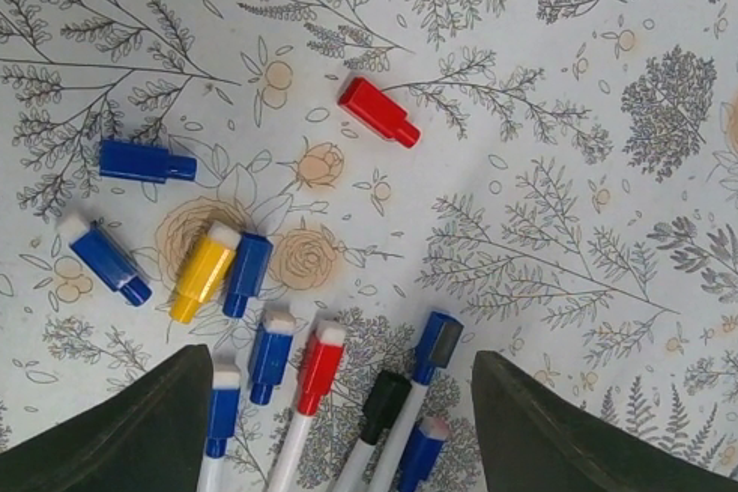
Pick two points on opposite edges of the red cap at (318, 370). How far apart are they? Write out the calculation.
Actual span ≈ 4.3 cm
Endpoints: (306, 414), (332, 322)
Apparent span = √((332 - 306)² + (414 - 322)²) = 96 px
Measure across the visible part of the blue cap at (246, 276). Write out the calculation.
Actual span ≈ 3.4 cm
Endpoints: (234, 318), (258, 236)
Apparent span = √((258 - 234)² + (318 - 236)²) = 85 px
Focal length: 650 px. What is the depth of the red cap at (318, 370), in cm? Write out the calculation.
Depth = focal length · actual span / apparent span = 650 · 4.3 / 96 = 29.1 cm
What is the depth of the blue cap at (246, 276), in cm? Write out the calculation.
Depth = focal length · actual span / apparent span = 650 · 3.4 / 85 = 26.0 cm
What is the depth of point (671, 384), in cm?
37.3
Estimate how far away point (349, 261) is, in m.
0.279
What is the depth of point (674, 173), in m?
0.327
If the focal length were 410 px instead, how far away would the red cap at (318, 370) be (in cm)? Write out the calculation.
Depth = focal length · actual span / apparent span = 410 · 4.3 / 96 = 18.4 cm
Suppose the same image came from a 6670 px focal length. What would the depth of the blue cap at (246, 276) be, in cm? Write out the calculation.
Depth = focal length · actual span / apparent span = 6670 · 3.4 / 85 = 266.8 cm
